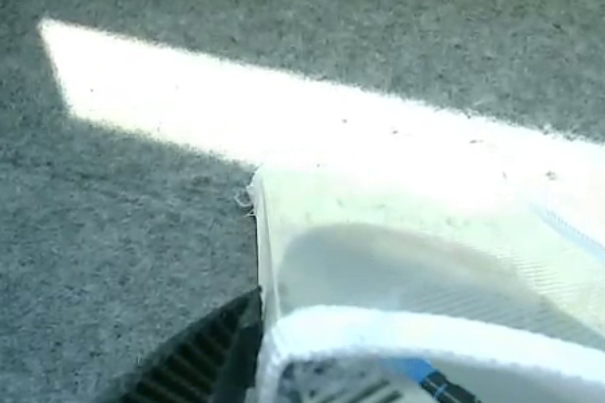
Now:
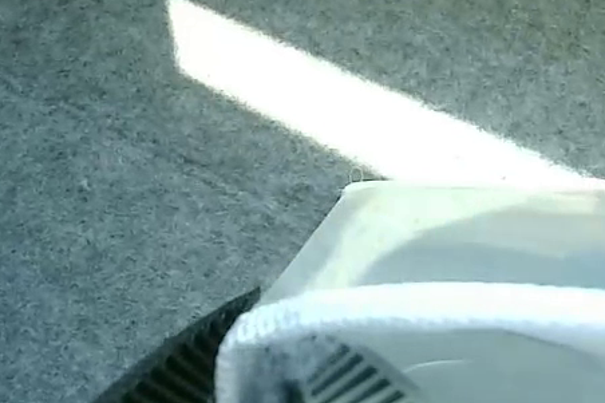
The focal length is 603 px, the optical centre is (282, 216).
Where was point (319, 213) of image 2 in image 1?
[222, 201]
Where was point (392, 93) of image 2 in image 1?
[273, 71]
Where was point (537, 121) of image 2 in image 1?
[417, 70]
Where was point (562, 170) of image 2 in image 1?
[449, 113]
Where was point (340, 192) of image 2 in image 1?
[242, 178]
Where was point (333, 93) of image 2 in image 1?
[216, 82]
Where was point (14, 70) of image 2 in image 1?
out of view
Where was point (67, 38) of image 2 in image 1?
out of view
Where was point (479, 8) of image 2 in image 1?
out of view
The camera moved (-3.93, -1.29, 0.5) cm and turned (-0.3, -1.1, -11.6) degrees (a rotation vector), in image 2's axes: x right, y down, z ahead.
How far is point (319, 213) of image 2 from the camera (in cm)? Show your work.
Same point in image 1: (222, 201)
Lens distortion: small
Without the rotation = (222, 201) rotated by (0.3, 1.1, 11.6) degrees = (238, 187)
Shift in x = 238 - 319 = -81 px
Pixels from centre = 238 - 282 = -44 px
Depth = (focal length × move right - pixels from centre × move ahead) / shift = (603 × (-3.93) - (-44) × 0.5) / (-81) = (-2369.79 - (-22)) / (-81) = -2347.79 / (-81) = 29.0 cm
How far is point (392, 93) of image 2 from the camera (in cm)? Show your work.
Same point in image 1: (273, 71)
Lens distortion: small
Without the rotation = (273, 71) rotated by (0.3, 1.1, 11.6) degrees = (314, 70)
Shift in x = 314 - 392 = -78 px
Pixels from centre = 314 - 282 = 32 px
Depth = (focal length × move right - pixels from centre × move ahead) / shift = (603 × (-3.93) - 32 × 0.5) / (-78) = (-2369.79 - 16) / (-78) = -2385.79 / (-78) = 30.6 cm
